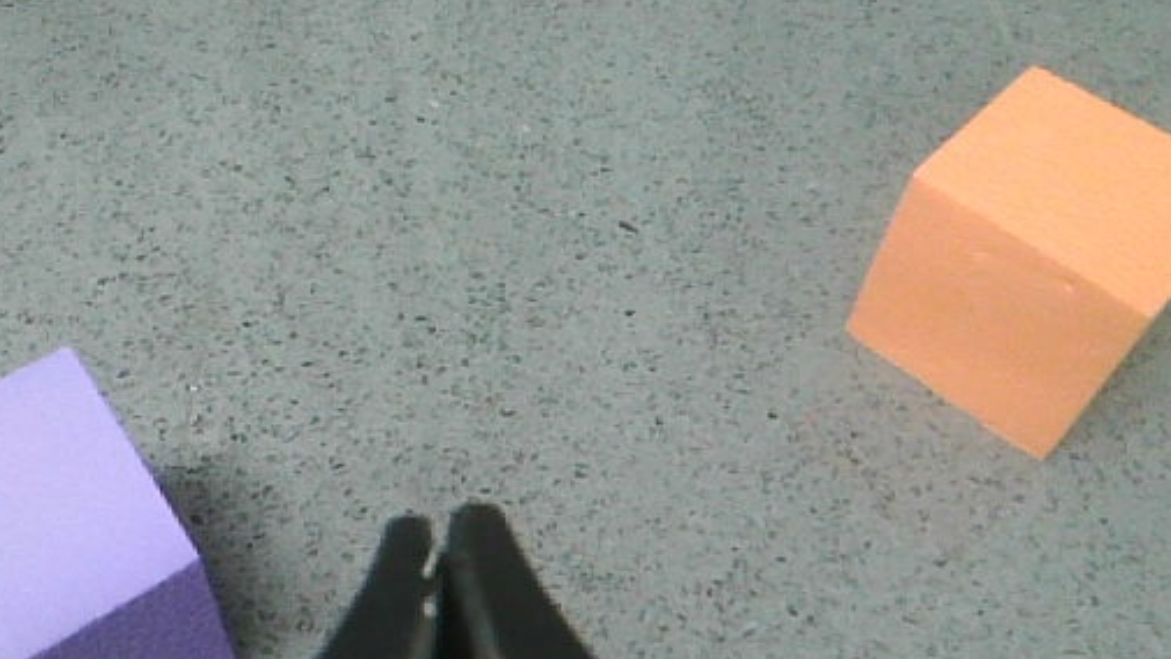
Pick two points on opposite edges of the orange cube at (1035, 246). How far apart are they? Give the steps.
True size ≈ 8.2 cm
Endpoints: (937, 390), (1126, 115)
Size in the image = √((1126 − 937)² + (390 − 115)²) = 334 px
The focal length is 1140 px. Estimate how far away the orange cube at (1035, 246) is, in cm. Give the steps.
Distance from the camera = focal length × true size / size in the image = 1140 × 8.2 / 334 = 28.0 cm
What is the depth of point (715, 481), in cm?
29.1
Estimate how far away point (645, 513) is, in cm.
28.5
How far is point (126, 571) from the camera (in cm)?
20.9
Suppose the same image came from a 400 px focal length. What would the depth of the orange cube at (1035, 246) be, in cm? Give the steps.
Distance from the camera = focal length × true size / size in the image = 400 × 8.2 / 334 = 9.8 cm
